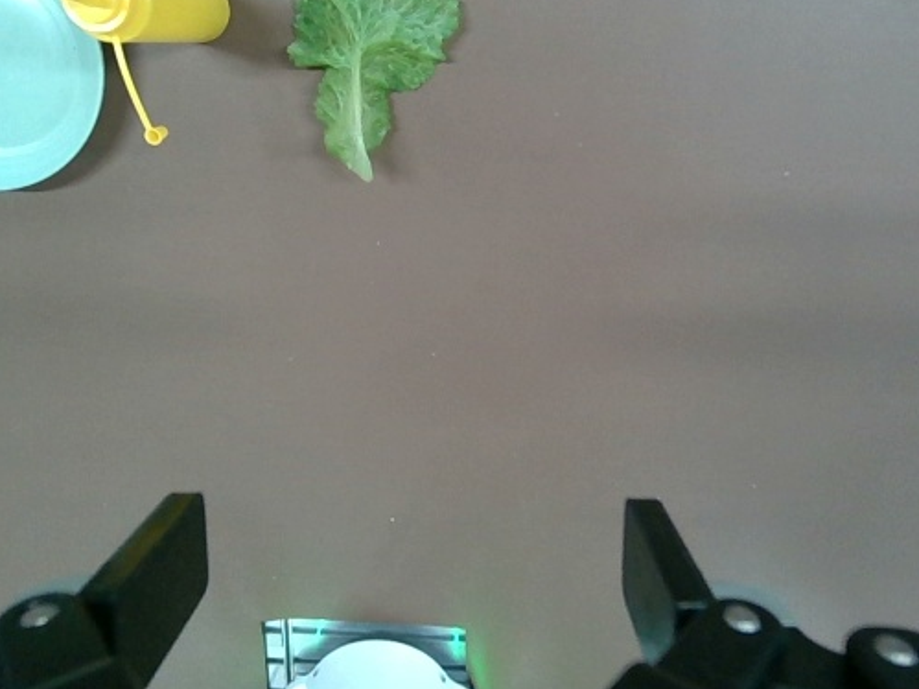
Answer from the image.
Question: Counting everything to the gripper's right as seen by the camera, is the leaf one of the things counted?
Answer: no

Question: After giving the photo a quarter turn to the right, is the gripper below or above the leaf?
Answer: below

